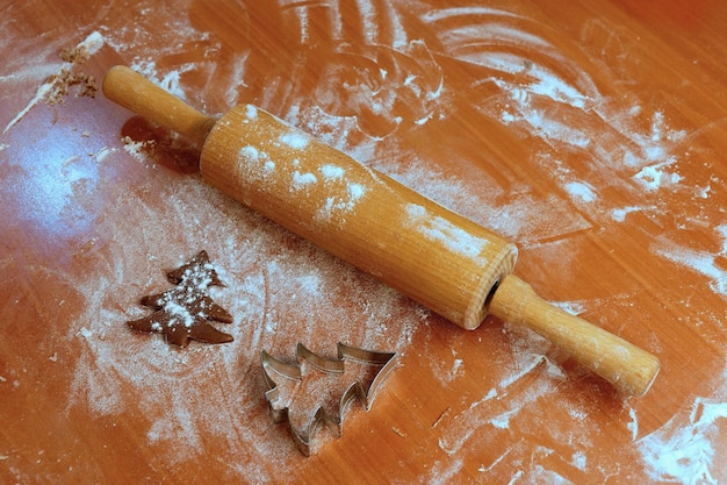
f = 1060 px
Could you tell me the width of the tree-shaped dough at (186, 306) in inches?
Answer: About 2.1 in
Width across the metal cookie cutter at (325, 372), please. In inches, please.
Answer: About 2.4 in
Range to the tree-shaped dough at (186, 306) in inches?
Answer: About 27.4 in
Need depth of the rolling pin handle at (576, 337) from the camera. In inches, please.
Answer: About 25.1 in
What size is the rolling pin handle at (576, 337) along its longest edge in inches?
Answer: About 4.3 in
